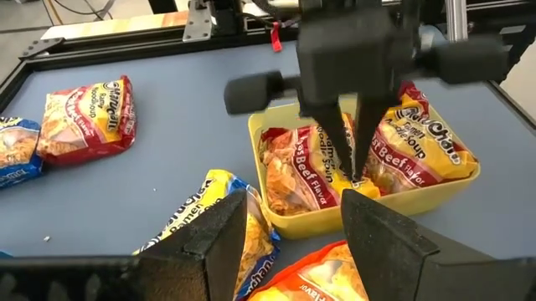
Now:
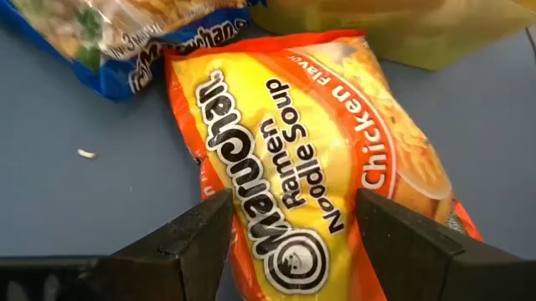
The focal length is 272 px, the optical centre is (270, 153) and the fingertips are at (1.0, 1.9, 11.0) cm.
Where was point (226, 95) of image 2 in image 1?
out of view
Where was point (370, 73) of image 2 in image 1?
[350, 284]
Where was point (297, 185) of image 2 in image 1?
out of view
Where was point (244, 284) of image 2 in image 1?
out of view
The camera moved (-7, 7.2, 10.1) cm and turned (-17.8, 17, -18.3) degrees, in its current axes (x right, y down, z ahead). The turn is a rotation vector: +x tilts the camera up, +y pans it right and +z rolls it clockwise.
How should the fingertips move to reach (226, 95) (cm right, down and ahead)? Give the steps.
Match in image 1: out of view, so can't triangulate
Estimated depth ≈ 10.4 cm
Right of the camera = (x − centre x) × depth / focal length = (226 − 270) × 10.4 / 272 = -1.7 cm
Down from the camera = (y − centre y) × depth / focal length = (95 − 153) × 10.4 / 272 = -2.2 cm
Offset = (right, down, depth) − fingertips = (-1.7, -2.2, 10.4) − (1.0, 1.9, 11.0) = (-2.7, -4.1, -0.6) cm
Between the fingers? no
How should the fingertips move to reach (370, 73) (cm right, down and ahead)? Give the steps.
Match in image 1: (350, 284)
Lens distortion: small
Without the rotation = (350, 284) rotated by (17.8, -17, 18.3) degrees = (237, 194)
Parallax in x = 237 − 370 = -133 px
Pixels from centre = 237 − 270 = -33 px
Depth = (focal length × move right − pixels from centre × move ahead) / parallax = (272 × (-7) − (-33) × 10.1) / (-133) = (-1904 − (-333.3)) / (-133) = -1570.7 / (-133) = 11.8 cm
Right of the camera = (x − centre x) × depth / focal length = (370 − 270) × 11.8 / 272 = 4.3 cm
Down from the camera = (y − centre y) × depth / focal length = (73 − 153) × 11.8 / 272 = -3.5 cm
Offset = (right, down, depth) − fingertips = (4.3, -3.5, 11.8) − (1.0, 1.9, 11.0) = (3.3, -5.4, 0.8) cm
Between the fingers? no
